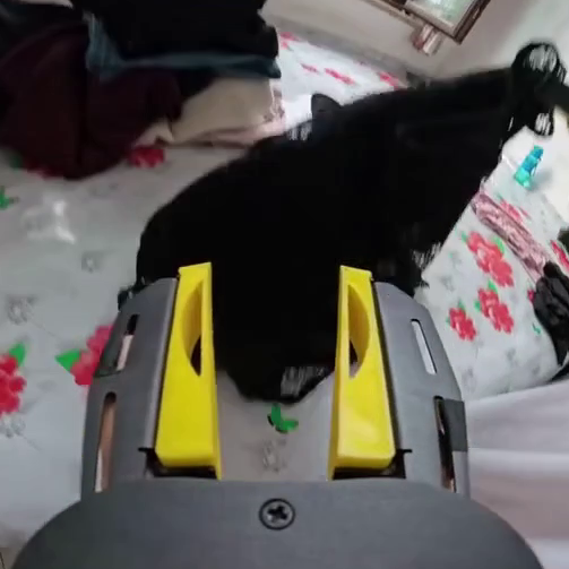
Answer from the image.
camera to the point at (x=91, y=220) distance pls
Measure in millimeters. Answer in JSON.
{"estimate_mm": 537}

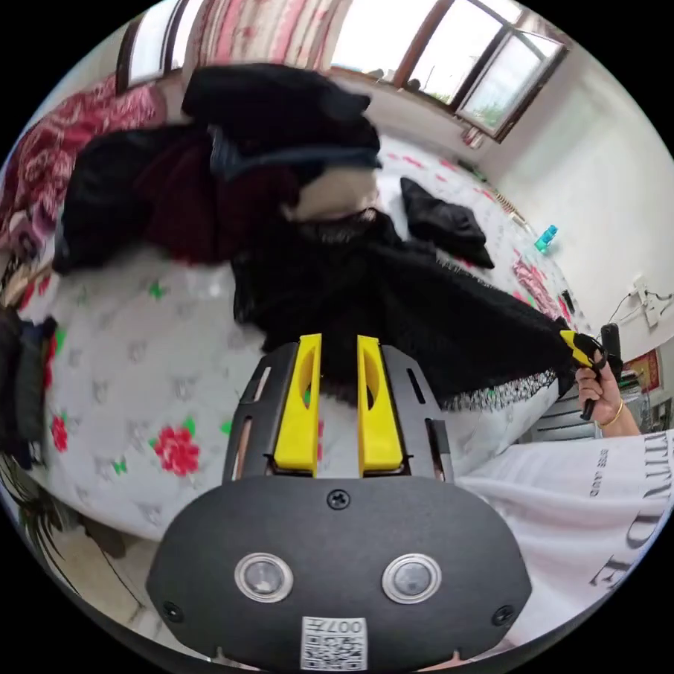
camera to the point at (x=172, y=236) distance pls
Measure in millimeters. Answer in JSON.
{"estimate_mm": 407}

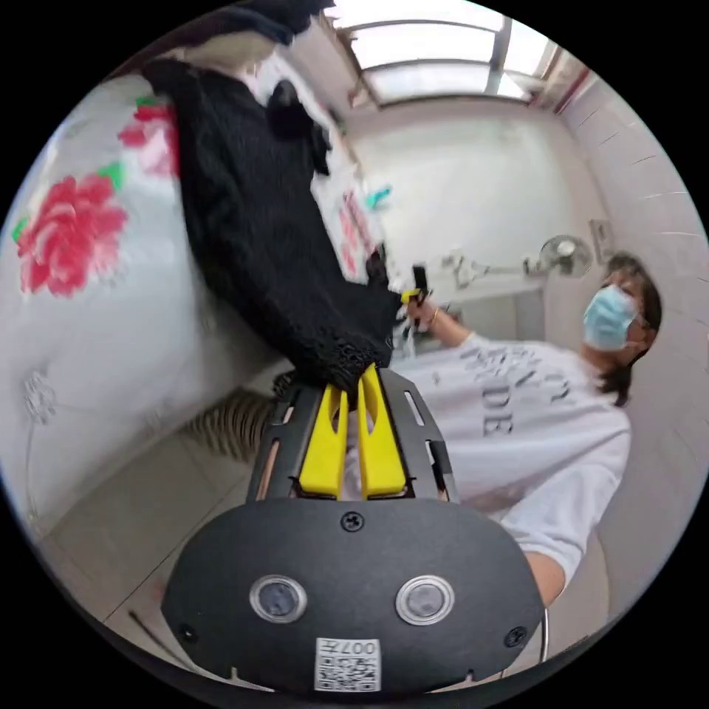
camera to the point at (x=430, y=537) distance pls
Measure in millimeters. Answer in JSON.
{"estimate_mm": 41}

